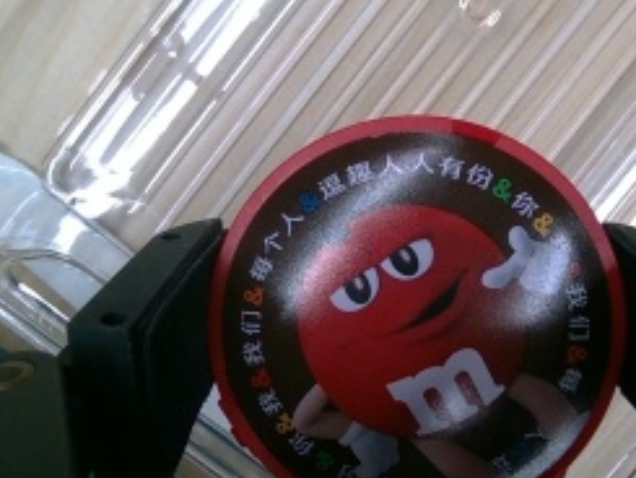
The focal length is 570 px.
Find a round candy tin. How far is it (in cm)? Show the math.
Position in the image: (416, 333)
Edge pixels: (211, 323), (621, 323)
Size in pixels = 621 - 211 = 410 px
Real size ~ 6.5 cm
Depth = focal length * real size / size in pixels = 570 * 6.5 / 410 = 9.0 cm
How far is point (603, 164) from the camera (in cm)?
18.0
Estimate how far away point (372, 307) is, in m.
0.088
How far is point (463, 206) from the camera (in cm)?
8.7
